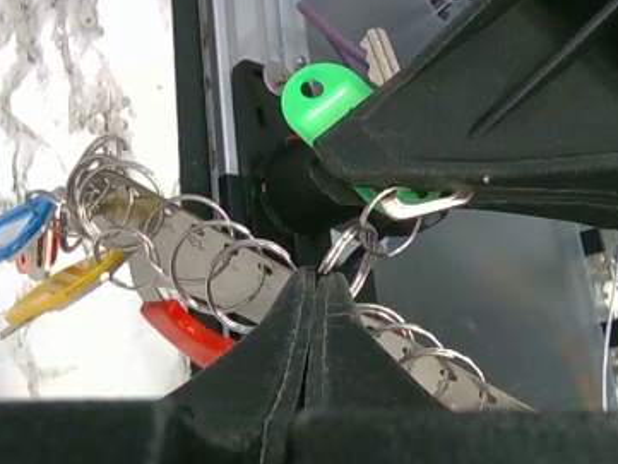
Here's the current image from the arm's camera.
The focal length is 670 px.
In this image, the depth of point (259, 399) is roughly 3.2 inches.
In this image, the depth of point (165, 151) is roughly 16.4 inches.
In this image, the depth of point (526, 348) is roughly 24.9 inches.
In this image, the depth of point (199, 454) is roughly 1.7 inches.
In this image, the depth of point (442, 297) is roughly 22.2 inches.
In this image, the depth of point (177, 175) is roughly 16.4 inches.
